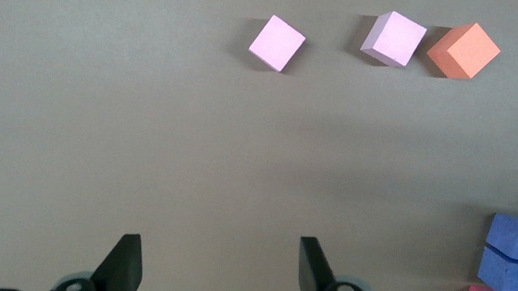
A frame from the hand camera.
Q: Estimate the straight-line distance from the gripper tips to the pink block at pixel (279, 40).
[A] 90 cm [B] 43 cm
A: B
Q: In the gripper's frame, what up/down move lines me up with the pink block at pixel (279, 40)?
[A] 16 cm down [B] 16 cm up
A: B
